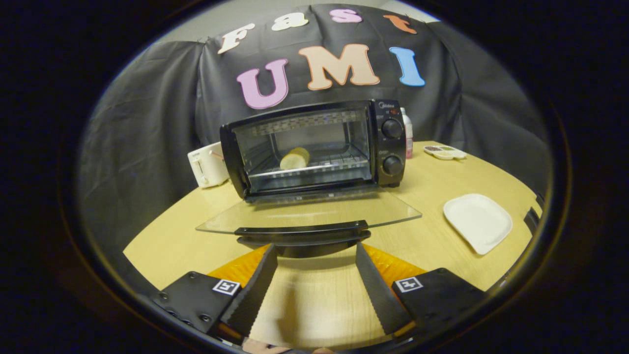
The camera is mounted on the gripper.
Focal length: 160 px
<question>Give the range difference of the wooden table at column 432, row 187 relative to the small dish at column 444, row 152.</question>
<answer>Around -144 mm.</answer>
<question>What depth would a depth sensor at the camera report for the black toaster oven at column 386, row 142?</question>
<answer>Around 265 mm.</answer>
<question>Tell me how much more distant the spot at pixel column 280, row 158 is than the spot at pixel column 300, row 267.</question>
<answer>Around 299 mm.</answer>
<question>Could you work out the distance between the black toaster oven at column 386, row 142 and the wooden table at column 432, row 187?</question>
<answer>Around 176 mm.</answer>
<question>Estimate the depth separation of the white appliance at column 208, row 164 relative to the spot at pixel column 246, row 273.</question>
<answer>Around 388 mm.</answer>
